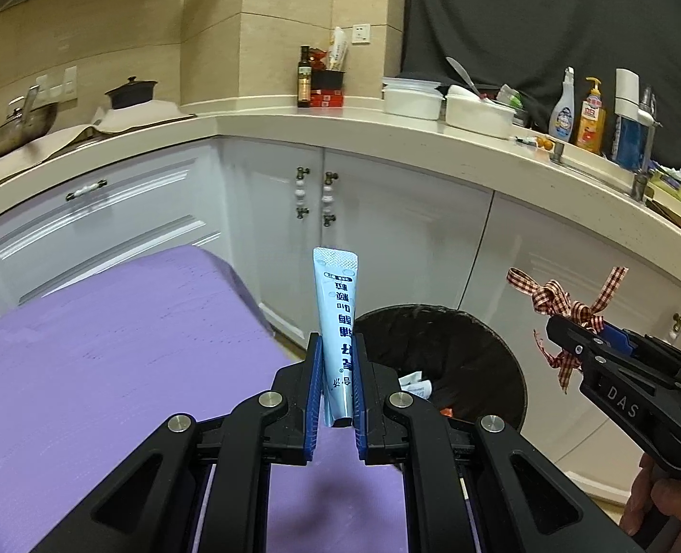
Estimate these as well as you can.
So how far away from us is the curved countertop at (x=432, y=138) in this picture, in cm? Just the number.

39.5

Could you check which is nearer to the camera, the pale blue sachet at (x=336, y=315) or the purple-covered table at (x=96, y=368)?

pale blue sachet

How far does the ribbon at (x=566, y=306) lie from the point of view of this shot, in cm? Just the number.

16.1

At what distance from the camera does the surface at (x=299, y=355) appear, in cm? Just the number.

103.1

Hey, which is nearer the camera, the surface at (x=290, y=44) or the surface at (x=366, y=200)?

surface at (x=366, y=200)

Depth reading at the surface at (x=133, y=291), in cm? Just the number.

31.9

